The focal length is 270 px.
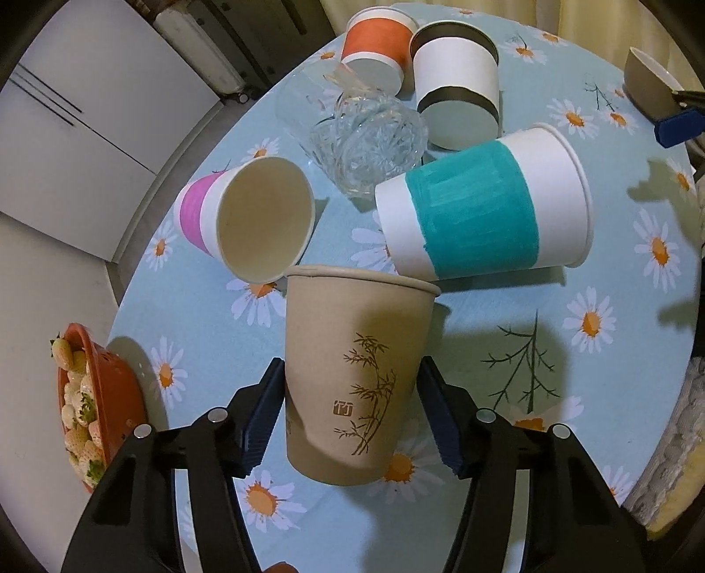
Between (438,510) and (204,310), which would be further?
(204,310)

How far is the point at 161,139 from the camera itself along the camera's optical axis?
0.90 metres

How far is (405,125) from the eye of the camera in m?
0.13

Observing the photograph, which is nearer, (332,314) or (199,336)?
(332,314)

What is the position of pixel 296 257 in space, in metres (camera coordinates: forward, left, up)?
(0.176, 0.038, 0.025)

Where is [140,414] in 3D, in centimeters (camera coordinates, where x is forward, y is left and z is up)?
(18.1, 20.3, -11.4)

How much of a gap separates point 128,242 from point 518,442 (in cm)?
159.2

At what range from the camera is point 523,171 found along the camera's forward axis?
0.08 meters

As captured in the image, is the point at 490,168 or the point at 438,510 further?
the point at 438,510

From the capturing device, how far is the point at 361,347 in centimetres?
9.0

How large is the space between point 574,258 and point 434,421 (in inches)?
3.72

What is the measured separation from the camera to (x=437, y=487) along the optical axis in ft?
0.40

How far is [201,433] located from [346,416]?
1.99 inches

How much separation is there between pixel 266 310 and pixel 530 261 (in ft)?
0.52

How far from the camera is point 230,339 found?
7.15 inches

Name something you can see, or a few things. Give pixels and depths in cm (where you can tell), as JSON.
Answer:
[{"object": "teal cup", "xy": [480, 207], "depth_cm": 9.3}, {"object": "glass tumbler", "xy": [366, 137]}, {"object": "black-banded cup", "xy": [458, 93], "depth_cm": 11.6}, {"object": "orange cup", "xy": [379, 44]}, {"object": "pink cup", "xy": [247, 221], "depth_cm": 13.3}]

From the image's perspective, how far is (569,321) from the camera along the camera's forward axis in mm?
121

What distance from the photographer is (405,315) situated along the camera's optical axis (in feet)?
0.31
